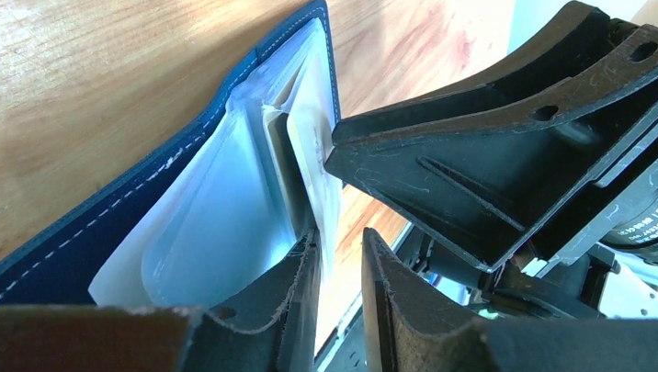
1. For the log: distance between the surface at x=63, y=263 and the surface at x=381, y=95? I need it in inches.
7 in
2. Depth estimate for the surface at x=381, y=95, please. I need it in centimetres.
24 cm
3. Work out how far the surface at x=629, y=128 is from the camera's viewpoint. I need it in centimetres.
12 cm
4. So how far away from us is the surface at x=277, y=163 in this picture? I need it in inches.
6 in
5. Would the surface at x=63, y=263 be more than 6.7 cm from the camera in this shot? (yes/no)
yes
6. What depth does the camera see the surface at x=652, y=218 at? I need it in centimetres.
15 cm
